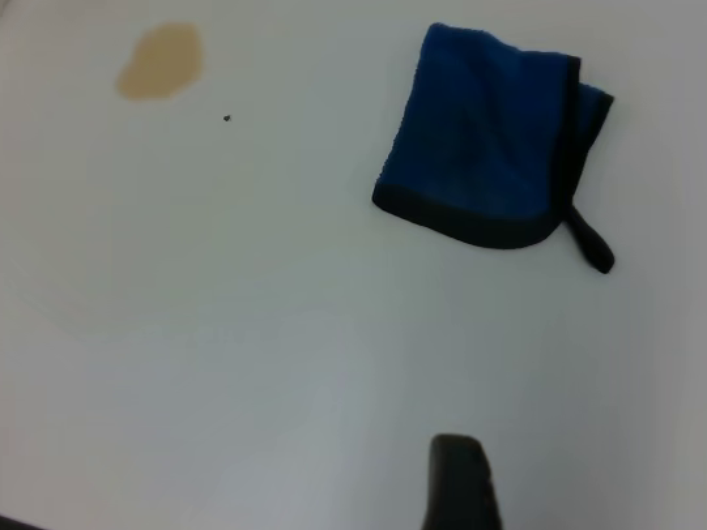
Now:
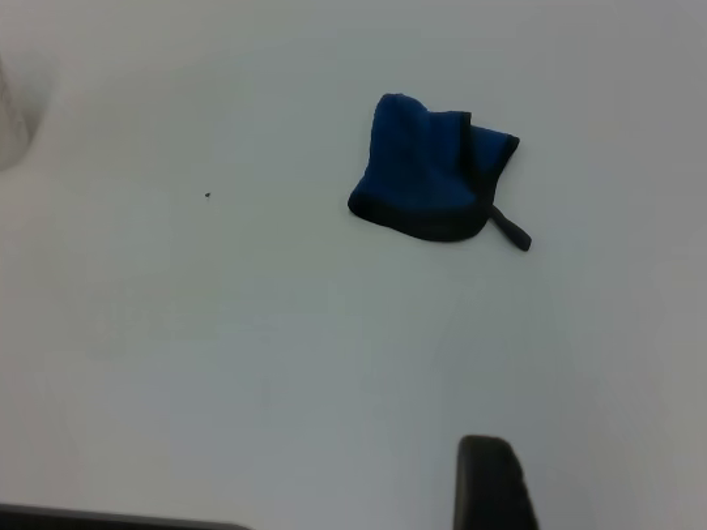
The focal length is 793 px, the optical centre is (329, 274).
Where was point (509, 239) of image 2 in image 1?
[584, 255]
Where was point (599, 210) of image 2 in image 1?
out of view
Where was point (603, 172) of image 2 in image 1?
out of view
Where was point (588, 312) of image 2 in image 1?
[661, 373]
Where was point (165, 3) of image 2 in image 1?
out of view
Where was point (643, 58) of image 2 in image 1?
out of view
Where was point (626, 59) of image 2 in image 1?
out of view
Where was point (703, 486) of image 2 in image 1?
out of view
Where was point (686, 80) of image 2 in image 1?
out of view
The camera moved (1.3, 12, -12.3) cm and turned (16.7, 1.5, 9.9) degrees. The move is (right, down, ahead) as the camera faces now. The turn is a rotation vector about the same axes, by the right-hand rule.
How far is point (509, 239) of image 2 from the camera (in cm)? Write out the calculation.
Same point in image 1: (584, 255)
Lens distortion: small
Corrected for the turn = (584, 255) rotated by (-16.7, -1.5, -9.9) degrees = (581, 446)
Disparity in y = 446 - 239 = 207 px
Pixels from centre = 446 - 274 = 172 px
Depth = (focal length * move down - pixels from centre * move ahead) / disparity = (793 * 12 - 172 * (-12.3)) / 207 = (9516 - (-2115.6)) / 207 = 11631.6 / 207 = 56.2 cm
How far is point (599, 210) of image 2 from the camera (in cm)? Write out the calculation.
Same point in image 1: out of view, so can't triangulate
Depth by eye ~ 57.6 cm
